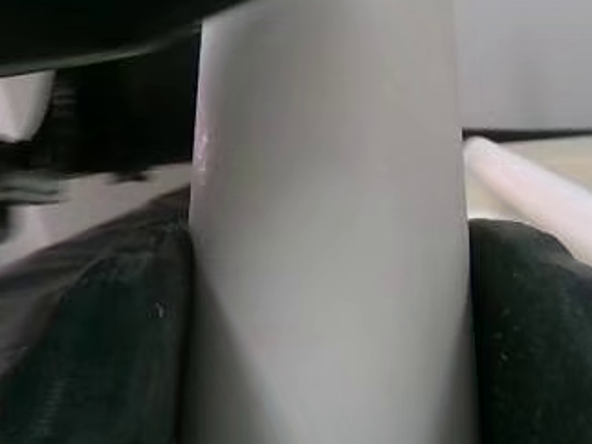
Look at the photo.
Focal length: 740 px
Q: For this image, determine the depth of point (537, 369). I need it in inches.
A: Roughly 2.8 inches.
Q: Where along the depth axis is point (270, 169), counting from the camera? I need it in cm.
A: Roughly 8.4 centimetres.
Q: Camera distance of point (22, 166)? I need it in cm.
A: Roughly 13.0 centimetres.
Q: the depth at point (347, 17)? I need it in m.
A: Roughly 0.085 metres.
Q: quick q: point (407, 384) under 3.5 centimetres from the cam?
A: No.
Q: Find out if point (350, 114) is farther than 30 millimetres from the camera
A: Yes.
